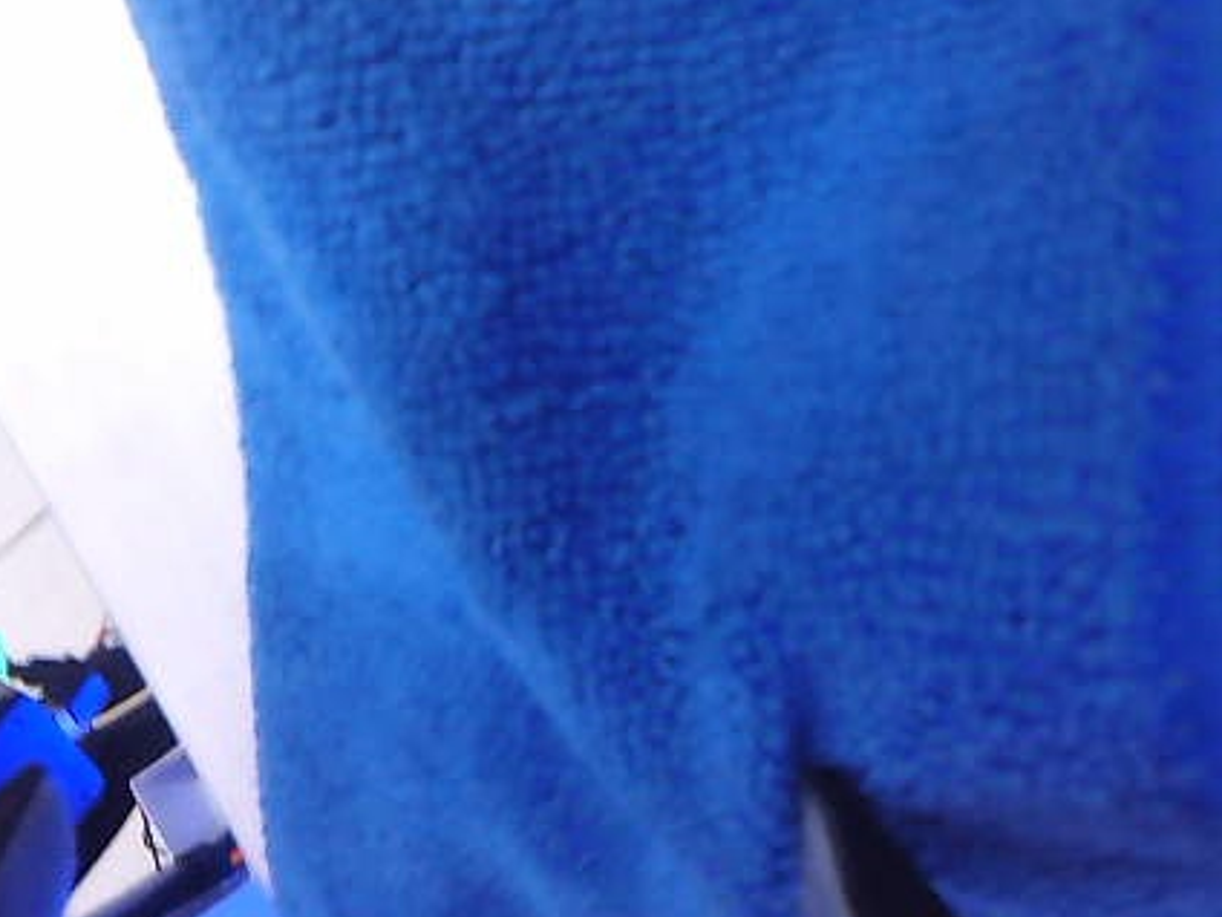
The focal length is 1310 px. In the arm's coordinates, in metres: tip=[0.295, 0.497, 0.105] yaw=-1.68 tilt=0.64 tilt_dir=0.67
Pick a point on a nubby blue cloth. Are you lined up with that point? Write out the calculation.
Nubby blue cloth: pixel (768, 301)
Where the gripper would land if it went straight down: (603, 641)
Error right in the picture ≈ 0.012 m
Error up in the picture ≈ 0.031 m
Picture right, in the arm's axes = (cos(yaw), sin(yaw)) = (cos(-1.68), sin(-1.68)) = (-0.109, -0.994)
Picture up, in the arm's axes = (-sin(yaw), cos(yaw)) = (0.994, -0.109)
Move = error right · picture right + error up · picture up = 0.012 · (-0.109, -0.994) + 0.031 · (0.994, -0.109) = (0.030, -0.015) m
Goal = tip + move = (0.295, 0.497) + (0.030, -0.015) = (0.325, 0.482) m
Distance to move = √(0.030² + (-0.015)²) = 0.034 m
Lined up (within 0.02 m)? 0.034 ≥ 0.02, so no
